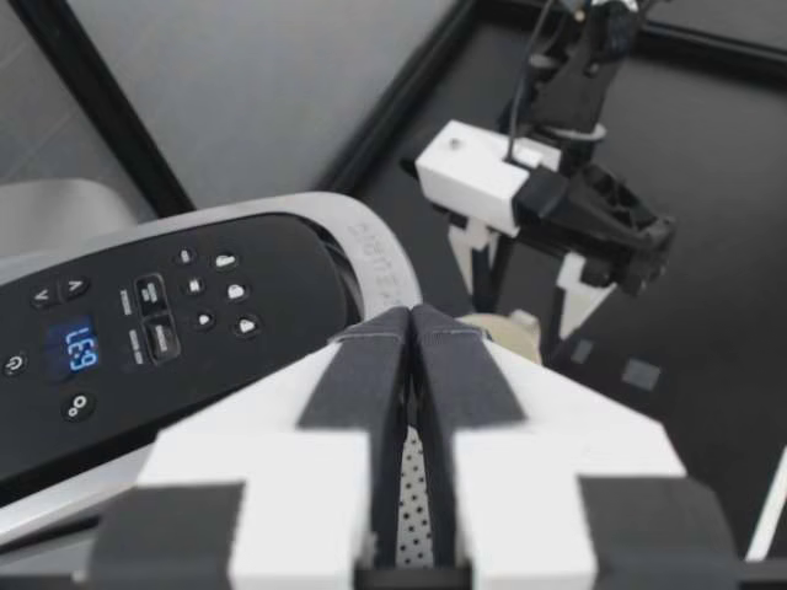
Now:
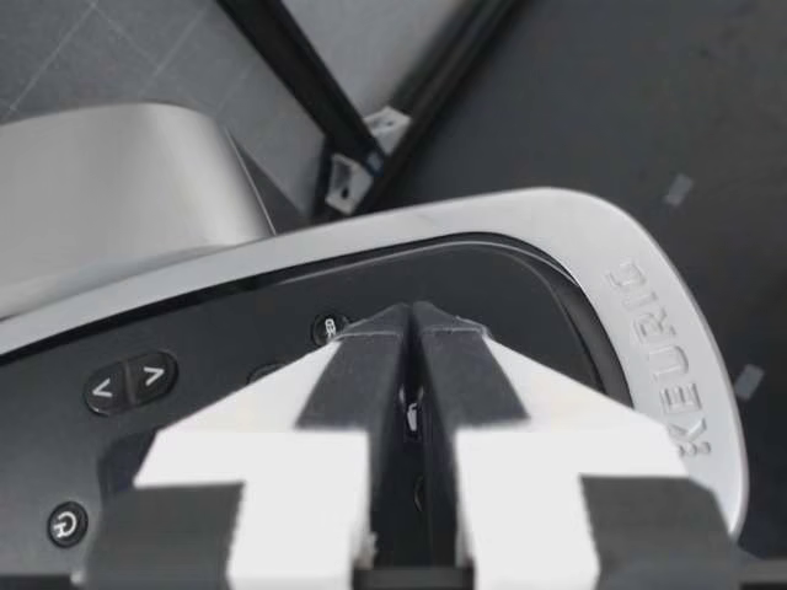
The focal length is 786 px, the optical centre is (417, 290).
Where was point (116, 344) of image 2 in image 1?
[51, 274]
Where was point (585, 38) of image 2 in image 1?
[397, 214]
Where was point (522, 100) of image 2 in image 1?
hidden
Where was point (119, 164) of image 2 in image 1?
[52, 209]
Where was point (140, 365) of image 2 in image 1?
[66, 279]
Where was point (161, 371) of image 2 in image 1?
[79, 283]
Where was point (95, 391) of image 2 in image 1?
[37, 297]
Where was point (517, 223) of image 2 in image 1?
[293, 206]
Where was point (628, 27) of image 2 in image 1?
[427, 205]
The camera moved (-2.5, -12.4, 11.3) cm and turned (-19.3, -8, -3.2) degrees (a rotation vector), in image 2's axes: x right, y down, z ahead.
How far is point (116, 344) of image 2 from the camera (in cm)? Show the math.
Same point in image 1: (51, 274)
Lens distortion: small
With the camera's turn undone = (51, 274) rotated by (19.3, 8, 3.2) degrees = (167, -13)
Disparity in y = -13 - 344 = -357 px
Pixels from centre = -13 - 290 = -303 px
Depth = (focal length * move down - pixels from centre * move ahead) / disparity = (786 * (-12.4) - (-303) * 11.3) / (-357) = (-9746.4 - (-3423.9)) / (-357) = -6322.5 / (-357) = 17.7 cm
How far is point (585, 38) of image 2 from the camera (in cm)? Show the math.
Same point in image 1: (397, 214)
Lens distortion: small
With the camera's turn undone = (397, 214) rotated by (19.3, 8, 3.2) degrees = (524, -73)
Disparity in y = -73 - 38 = -111 px
Pixels from centre = -73 - 290 = -363 px
Depth = (focal length * move down - pixels from centre * move ahead) / disparity = (786 * (-12.4) - (-363) * 11.3) / (-111) = (-9746.4 - (-4101.9)) / (-111) = -5644.5 / (-111) = 50.9 cm
